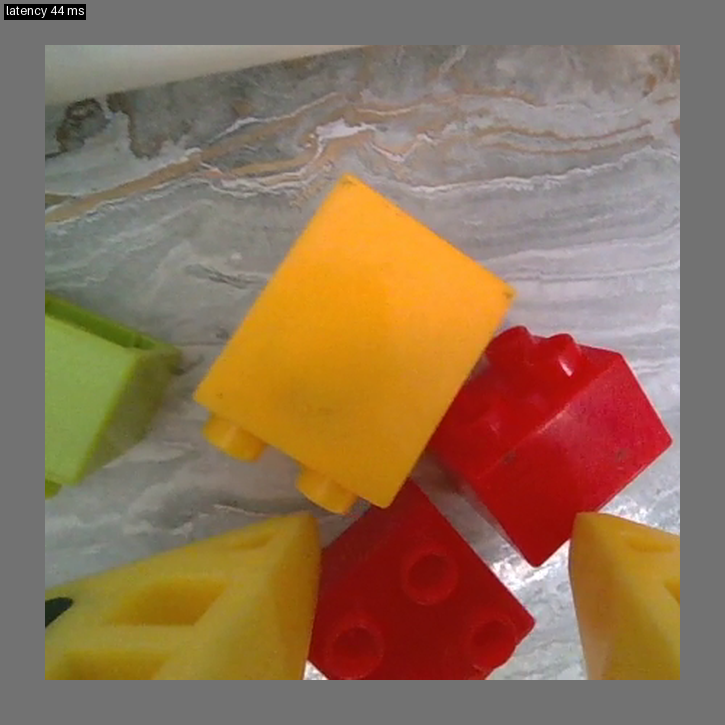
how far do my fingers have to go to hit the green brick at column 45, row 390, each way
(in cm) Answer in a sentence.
Getting the fingertips onto the green brick at column 45, row 390 requires moving 5.1cm to the left, 3.4cm up and 0.8cm back.
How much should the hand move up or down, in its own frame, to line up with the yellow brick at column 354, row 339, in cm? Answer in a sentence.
The gripper's vertical error to the yellow brick at column 354, row 339, expressed in its own frame, is 3.6cm up.
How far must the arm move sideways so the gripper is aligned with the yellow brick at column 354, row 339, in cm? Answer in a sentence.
The side-to-side move that centers the gripper on the yellow brick at column 354, row 339 is 1.3cm to the left.
